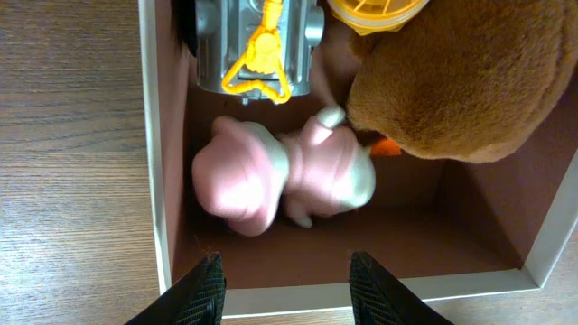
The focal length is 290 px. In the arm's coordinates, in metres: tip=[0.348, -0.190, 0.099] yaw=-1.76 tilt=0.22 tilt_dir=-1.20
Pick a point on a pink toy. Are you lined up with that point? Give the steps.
Pink toy: pixel (316, 167)
Going straight down, the gripper lands at: (267, 195)
Offset right in the image ≈ 0.029 m
Offset up in the image ≈ 0.009 m
Image right, in the arm's axes = (cos(yaw), sin(yaw)) = (cos(-1.76), sin(-1.76)) = (-0.188, -0.982)
Image up, in the arm's axes = (-sin(yaw), cos(yaw)) = (0.982, -0.188)
Move = offset right · image right + offset up · image up = 0.029 · (-0.188, -0.982) + 0.009 · (0.982, -0.188) = (0.003, -0.030) m
Target = tip + move = (0.348, -0.190) + (0.003, -0.030) = (0.351, -0.220) m
Distance to move = √(0.003² + (-0.030)²) = 0.030 m
Lined up (within 0.02 m)? 0.030 ≥ 0.02, so no
